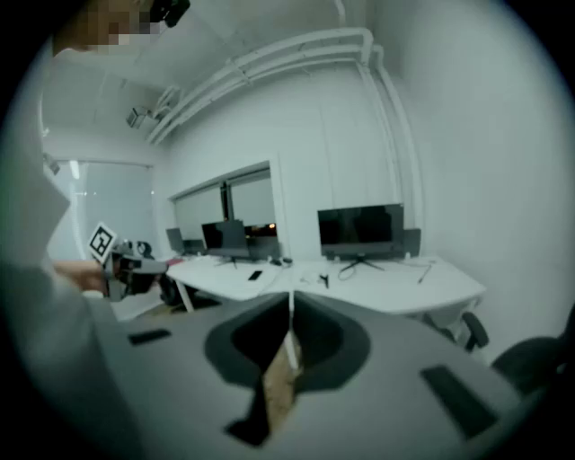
How much farther from the camera is pixel [184, 149] than pixel [288, 186]?
1: 44 centimetres
2: 31 centimetres
1: 44 centimetres
Which lies at the greater depth: pixel [340, 201] or the clip at [324, 279]?
1: pixel [340, 201]
2: the clip at [324, 279]
1: pixel [340, 201]
What's the range from the camera to pixel [295, 239]?
1: 131 centimetres
2: 92 centimetres
1: 131 centimetres
distance camera pixel [303, 253]
1: 130 centimetres
2: 282 centimetres
1: 130 centimetres
What is the distance between the clip at [324, 279] and pixel [340, 201], measured point to point?
1: 67 centimetres
2: 33 centimetres
1: 67 centimetres
